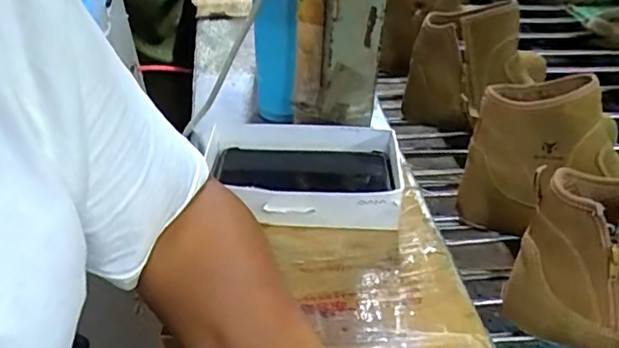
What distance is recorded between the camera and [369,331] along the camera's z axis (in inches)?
17.04

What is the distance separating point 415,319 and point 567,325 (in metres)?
0.120

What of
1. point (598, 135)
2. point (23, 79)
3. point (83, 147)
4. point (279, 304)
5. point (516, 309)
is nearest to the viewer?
point (23, 79)

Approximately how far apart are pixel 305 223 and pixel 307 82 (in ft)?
0.476

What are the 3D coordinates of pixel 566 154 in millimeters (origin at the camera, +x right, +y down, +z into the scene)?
(241, -18, 523)

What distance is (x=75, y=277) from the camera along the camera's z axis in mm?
262

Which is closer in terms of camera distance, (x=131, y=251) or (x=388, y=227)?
(x=131, y=251)

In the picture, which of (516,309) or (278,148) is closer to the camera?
(516,309)

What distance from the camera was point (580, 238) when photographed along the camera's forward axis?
42.1 centimetres

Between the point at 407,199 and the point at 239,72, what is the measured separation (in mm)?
325

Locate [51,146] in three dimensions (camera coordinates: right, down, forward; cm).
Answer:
(-10.8, -1.1, 23.3)

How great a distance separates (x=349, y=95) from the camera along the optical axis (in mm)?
556

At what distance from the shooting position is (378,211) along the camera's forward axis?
506 millimetres

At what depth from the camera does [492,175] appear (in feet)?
1.794

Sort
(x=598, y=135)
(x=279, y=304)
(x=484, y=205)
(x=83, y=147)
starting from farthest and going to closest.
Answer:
(x=484, y=205), (x=598, y=135), (x=279, y=304), (x=83, y=147)

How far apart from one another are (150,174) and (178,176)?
0.103 feet

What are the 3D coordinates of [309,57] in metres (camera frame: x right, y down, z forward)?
(0.000, -0.115, 0.548)

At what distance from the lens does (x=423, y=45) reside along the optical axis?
69.9 cm

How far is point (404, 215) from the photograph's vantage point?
1.778 ft

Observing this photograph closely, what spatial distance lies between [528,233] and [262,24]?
14.78 inches

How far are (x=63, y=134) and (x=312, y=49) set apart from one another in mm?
341

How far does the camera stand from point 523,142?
53.6 cm

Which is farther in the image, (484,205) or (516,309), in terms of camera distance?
(484,205)
